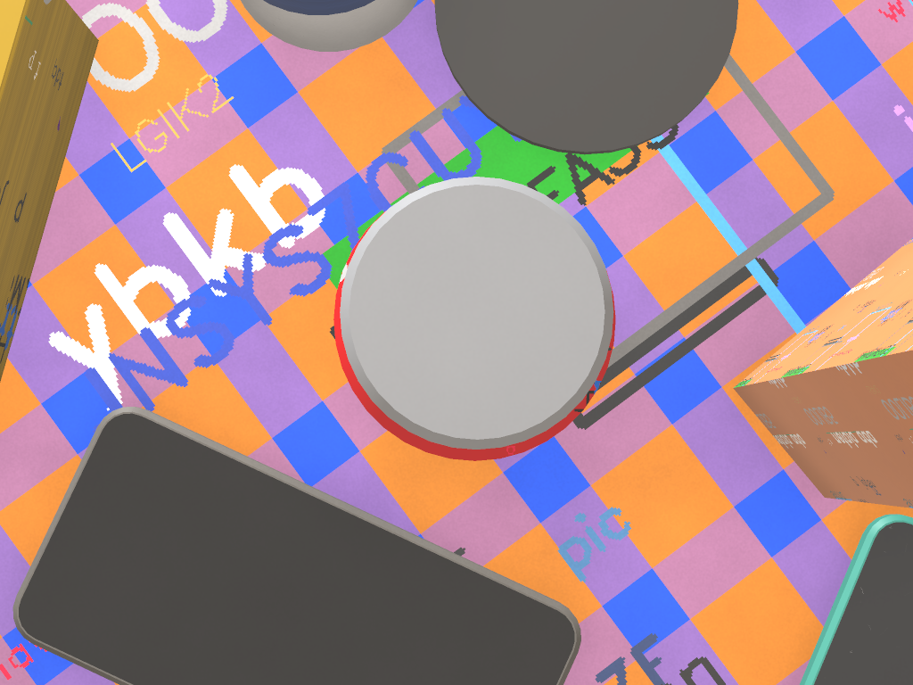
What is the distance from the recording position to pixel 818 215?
47.0 cm

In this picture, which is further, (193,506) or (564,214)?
(193,506)

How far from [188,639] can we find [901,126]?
25.5 centimetres

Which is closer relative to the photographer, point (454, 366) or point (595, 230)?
point (454, 366)

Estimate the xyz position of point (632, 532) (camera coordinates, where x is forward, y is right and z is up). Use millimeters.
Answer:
(463, 51, -55)

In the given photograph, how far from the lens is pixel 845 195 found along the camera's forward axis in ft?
1.545

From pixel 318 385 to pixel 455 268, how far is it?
5.76 inches

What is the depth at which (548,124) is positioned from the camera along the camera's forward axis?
0.467m

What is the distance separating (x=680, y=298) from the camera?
1.536ft

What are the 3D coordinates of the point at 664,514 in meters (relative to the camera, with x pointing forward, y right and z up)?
(0.464, 0.060, -0.050)

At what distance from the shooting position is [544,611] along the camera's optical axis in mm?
453

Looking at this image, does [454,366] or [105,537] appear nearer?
[454,366]

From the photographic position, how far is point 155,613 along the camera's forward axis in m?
0.452

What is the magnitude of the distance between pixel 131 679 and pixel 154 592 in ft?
0.082

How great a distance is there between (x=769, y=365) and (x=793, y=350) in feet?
0.041

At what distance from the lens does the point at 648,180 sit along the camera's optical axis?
18.52 inches

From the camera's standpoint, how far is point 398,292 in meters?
0.327
